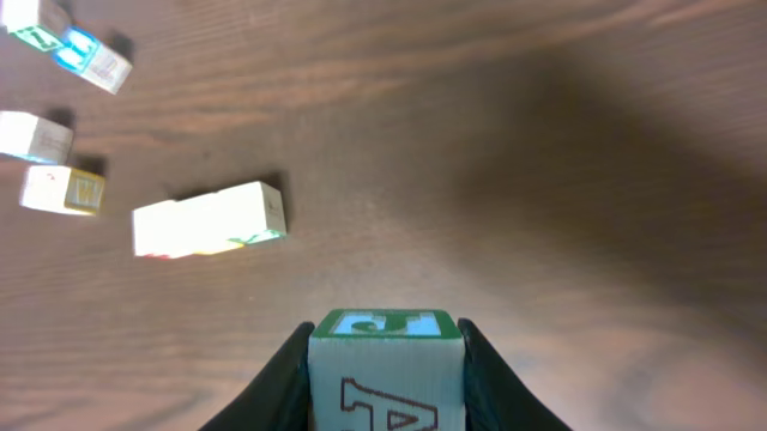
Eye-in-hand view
Quick one: is the football block at [62, 190] under 1 centimetre wide? Return a boolean.

False

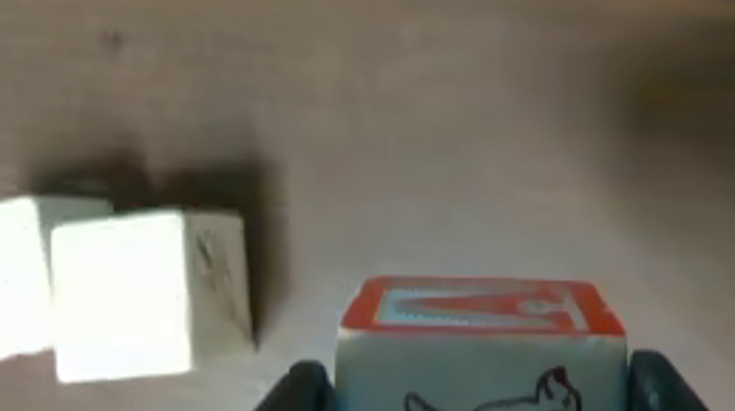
Quick one: is the smooth cream cube at [151, 284] under 9.1 centimetres wide? Return a boolean.

True

